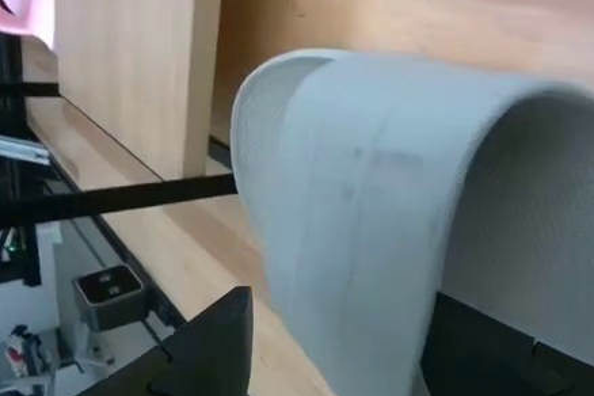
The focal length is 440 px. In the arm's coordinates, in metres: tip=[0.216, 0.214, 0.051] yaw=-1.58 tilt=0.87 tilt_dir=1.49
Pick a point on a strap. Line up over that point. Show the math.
Strap: at (360, 191)
Going straight down, the gripper lands at: (343, 302)
Offset right in the image: about 0.004 m
Offset up in the image: about 0.028 m
Image right, in the arm's axes = (cos(yaw), sin(yaw)) = (cos(-1.58), sin(-1.58)) = (-0.009, -1.000)
Image up, in the arm's axes = (-sin(yaw), cos(yaw)) = (1.000, -0.009)
Move = offset right * image right + offset up * image up = 0.004 * (-0.009, -1.000) + 0.028 * (1.000, -0.009) = (0.028, -0.004) m
Target = tip + move = (0.216, 0.214) + (0.028, -0.004) = (0.244, 0.210) m
Length of the move = sqrt(0.028^2 + (-0.004)^2) = 0.028 m
Lined up to begin with (within 0.02 m)? 0.028 >= 0.02, so no
